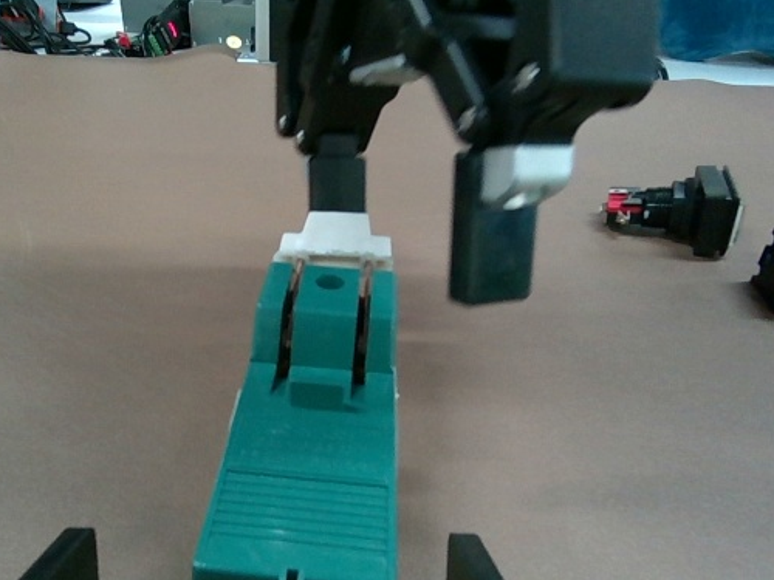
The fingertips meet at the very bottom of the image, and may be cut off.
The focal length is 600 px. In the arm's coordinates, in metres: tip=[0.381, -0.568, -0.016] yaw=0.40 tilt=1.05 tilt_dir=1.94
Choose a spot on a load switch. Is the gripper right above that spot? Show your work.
Load switch: at (308, 474)
Going straight down, the gripper lands at: (272, 567)
Offset right in the picture ≈ 0.009 m
Offset up in the picture ≈ -0.002 m
Picture right, in the arm's axes = (cos(yaw), sin(yaw)) = (cos(0.40), sin(0.40)) = (0.921, 0.389)
Picture up, in the arm's axes = (-sin(yaw), cos(yaw)) = (-0.389, 0.921)
Move = offset right × picture right + offset up × picture up = 0.009 × (0.921, 0.389) + (-0.002) × (-0.389, 0.921) = (0.009, 0.002) m
New position = tip + move = (0.381, -0.568) + (0.009, 0.002) = (0.390, -0.566) m
Distance to move = √(0.009² + 0.002²) = 0.009 m
Lined up (within 0.02 m)? 0.009 < 0.02, so yes
